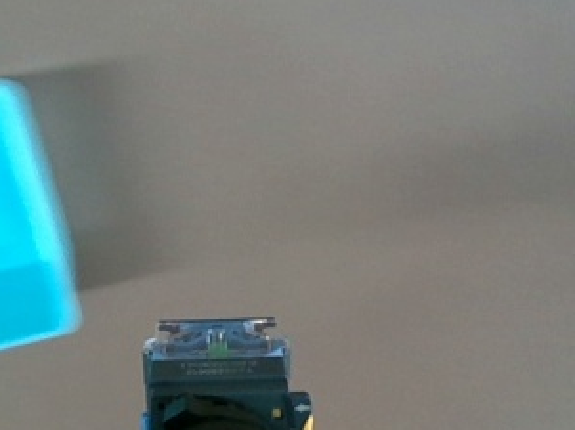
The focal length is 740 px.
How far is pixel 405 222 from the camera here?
403mm

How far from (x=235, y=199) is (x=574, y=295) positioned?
0.212m

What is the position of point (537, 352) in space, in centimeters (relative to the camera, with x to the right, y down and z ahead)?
(15.1, 8.3, 44.8)

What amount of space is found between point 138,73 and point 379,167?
132 mm

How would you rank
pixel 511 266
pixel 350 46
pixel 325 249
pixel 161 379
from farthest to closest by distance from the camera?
1. pixel 511 266
2. pixel 325 249
3. pixel 350 46
4. pixel 161 379

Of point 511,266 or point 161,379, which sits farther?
point 511,266

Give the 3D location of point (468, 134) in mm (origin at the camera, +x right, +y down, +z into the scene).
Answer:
(96, -43, 394)

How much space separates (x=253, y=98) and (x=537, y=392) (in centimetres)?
25.7

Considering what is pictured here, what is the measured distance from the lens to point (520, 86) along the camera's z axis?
39.1 cm

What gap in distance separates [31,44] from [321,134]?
146 millimetres

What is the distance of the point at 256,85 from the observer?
36.3 cm

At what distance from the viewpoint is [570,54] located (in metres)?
0.391

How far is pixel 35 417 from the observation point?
0.397 metres

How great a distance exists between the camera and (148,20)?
0.343 metres

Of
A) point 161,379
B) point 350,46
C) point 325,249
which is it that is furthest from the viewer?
point 325,249

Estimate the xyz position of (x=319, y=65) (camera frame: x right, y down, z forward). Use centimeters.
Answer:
(1.6, -7.4, 36.7)

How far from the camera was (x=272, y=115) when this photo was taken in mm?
370

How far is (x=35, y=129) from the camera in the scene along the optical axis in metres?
0.349

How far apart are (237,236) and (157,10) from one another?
12.0 cm

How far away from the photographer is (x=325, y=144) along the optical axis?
1.246ft

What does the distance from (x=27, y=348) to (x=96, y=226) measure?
0.076 meters

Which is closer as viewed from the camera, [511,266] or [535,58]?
[535,58]
